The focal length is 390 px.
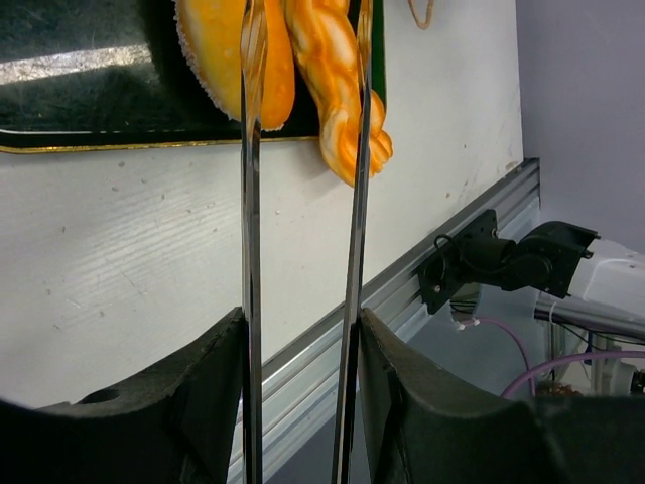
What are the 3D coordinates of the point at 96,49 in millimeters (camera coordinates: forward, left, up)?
(220, 132, 111)

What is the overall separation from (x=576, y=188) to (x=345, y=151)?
1.824 ft

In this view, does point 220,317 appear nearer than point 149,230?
No

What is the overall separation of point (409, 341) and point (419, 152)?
0.744 ft

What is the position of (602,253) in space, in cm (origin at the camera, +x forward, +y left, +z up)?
(40.9, -28.7, -0.9)

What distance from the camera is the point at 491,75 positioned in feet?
1.816

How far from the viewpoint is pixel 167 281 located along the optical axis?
26.8 centimetres

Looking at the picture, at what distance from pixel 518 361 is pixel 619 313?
1.293 feet

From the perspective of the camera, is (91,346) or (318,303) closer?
(91,346)

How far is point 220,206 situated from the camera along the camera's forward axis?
28.9cm

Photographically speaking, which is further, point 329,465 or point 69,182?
point 329,465

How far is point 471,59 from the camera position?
510 mm

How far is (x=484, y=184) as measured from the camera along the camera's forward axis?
58.1 centimetres

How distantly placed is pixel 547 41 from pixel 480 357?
0.513 m

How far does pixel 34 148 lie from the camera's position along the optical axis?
0.201 m

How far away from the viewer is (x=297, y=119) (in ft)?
1.022

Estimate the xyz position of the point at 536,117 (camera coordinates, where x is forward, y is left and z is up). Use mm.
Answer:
(671, -358, 220)

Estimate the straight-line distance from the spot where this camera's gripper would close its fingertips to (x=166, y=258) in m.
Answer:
0.157

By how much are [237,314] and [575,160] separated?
2.334 feet

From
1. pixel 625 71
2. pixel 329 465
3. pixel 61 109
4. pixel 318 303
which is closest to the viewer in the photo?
pixel 61 109

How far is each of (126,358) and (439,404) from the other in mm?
247

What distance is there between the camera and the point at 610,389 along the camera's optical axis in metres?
1.221

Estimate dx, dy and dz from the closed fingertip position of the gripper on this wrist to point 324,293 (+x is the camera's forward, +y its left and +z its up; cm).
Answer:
(22.7, -0.4, -2.2)

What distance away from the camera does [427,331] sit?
1.670 feet

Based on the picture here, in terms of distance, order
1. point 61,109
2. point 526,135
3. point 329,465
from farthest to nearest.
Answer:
1. point 526,135
2. point 329,465
3. point 61,109

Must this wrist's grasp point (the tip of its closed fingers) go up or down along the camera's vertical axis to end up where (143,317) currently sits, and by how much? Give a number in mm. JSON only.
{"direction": "down", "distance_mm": 23}

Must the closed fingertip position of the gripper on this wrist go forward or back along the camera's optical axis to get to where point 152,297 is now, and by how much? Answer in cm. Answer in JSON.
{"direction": "forward", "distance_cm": 11.5}
